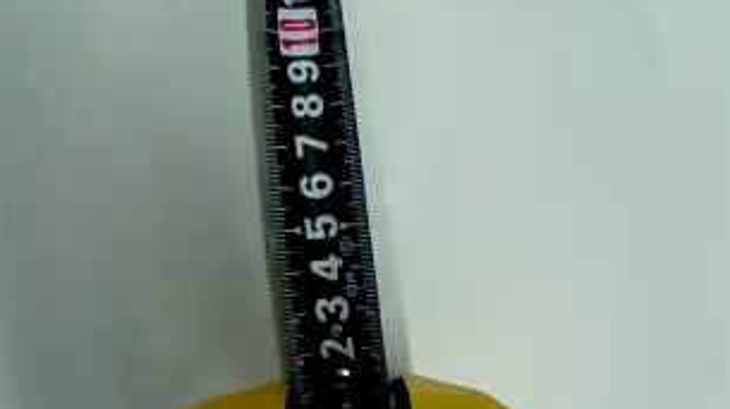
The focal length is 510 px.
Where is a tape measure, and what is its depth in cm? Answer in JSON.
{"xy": [312, 163], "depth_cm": 11.9}
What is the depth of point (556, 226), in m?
0.134
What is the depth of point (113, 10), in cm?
14.3
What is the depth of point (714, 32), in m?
0.145
